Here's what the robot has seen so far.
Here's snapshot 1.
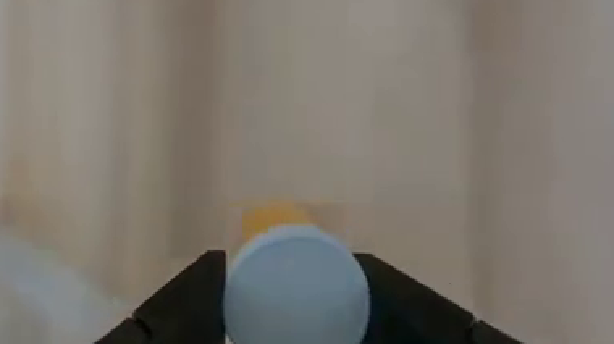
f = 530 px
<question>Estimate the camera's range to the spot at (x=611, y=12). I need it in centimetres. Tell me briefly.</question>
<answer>Its depth is about 23.9 centimeters.</answer>
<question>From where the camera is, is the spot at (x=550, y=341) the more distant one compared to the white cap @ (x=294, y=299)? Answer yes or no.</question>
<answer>Yes.</answer>
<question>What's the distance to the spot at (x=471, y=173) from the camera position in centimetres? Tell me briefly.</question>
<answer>It's about 23.9 centimeters away.</answer>
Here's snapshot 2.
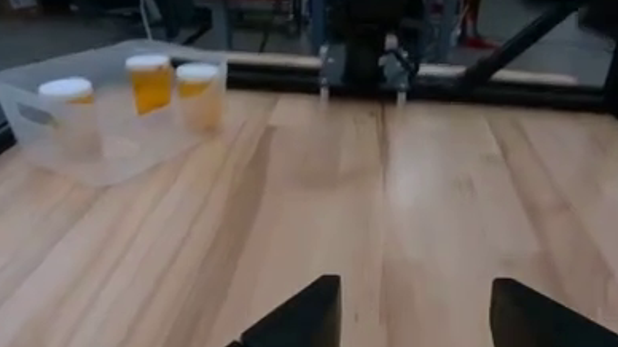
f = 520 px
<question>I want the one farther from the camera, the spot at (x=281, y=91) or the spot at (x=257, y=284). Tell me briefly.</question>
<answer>Looks like the spot at (x=281, y=91).</answer>
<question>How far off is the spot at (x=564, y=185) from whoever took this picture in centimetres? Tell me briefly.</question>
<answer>About 52.4 centimeters from the camera.</answer>
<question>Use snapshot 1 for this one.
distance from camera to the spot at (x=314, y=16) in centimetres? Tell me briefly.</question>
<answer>24.8 centimeters, roughly.</answer>
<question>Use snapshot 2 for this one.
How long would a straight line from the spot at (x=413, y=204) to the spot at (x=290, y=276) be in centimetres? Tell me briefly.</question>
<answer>That's roughly 15.5 centimeters.</answer>
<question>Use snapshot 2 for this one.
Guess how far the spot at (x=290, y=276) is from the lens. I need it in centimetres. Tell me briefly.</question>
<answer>It's 39.3 centimeters away.</answer>
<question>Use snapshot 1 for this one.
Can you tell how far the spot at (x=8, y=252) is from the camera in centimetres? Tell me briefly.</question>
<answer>25.0 centimeters or so.</answer>
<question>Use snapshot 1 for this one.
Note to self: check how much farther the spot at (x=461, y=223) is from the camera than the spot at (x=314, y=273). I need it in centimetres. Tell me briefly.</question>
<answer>I'd say 14.9 centimeters.</answer>
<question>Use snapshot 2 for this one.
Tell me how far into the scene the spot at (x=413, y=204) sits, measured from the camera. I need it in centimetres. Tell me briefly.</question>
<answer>It's 48.7 centimeters away.</answer>
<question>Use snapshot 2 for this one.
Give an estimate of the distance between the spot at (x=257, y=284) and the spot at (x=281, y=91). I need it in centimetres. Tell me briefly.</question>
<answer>Best guess: 43.3 centimeters.</answer>
